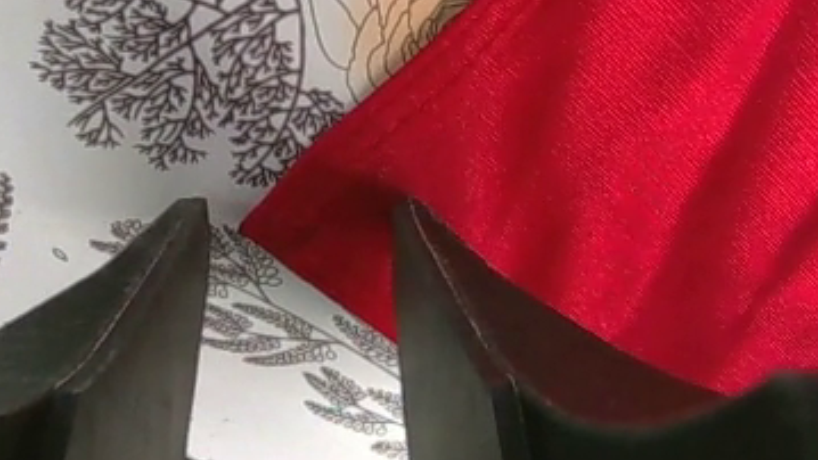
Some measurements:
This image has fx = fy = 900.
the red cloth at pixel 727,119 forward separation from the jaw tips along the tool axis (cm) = 0.9
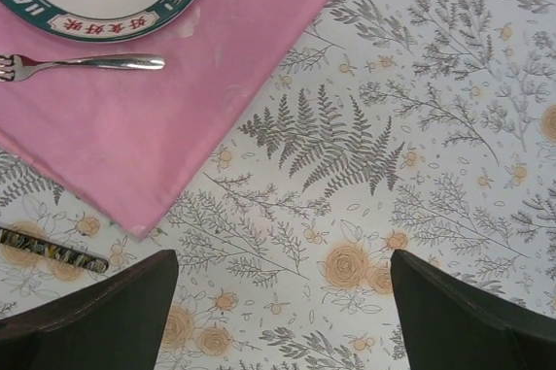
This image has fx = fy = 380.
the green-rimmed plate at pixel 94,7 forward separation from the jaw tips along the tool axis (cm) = 25.7
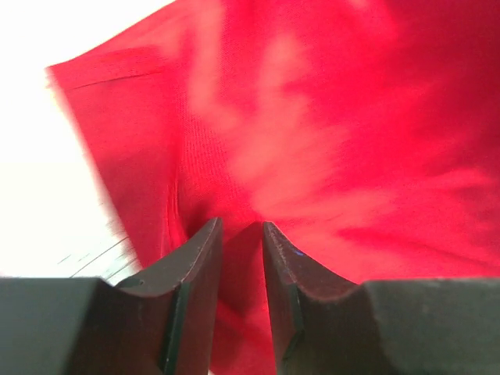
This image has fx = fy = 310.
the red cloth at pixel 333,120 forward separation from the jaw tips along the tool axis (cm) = 5.1
